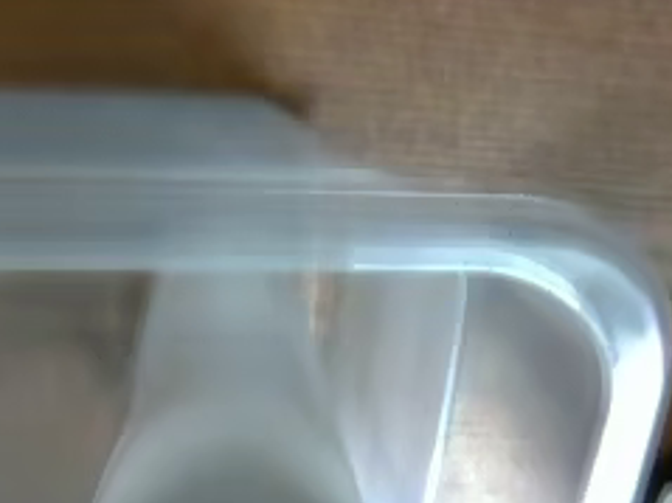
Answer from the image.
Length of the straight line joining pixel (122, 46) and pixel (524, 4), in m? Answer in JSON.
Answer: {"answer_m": 0.079}
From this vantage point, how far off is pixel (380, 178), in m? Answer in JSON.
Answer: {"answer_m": 0.194}
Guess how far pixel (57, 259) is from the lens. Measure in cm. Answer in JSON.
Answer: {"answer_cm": 17.4}
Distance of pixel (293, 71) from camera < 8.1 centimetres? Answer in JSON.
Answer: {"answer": false}
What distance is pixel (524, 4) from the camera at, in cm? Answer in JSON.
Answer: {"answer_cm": 19.0}
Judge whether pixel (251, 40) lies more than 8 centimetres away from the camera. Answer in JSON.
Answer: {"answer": true}
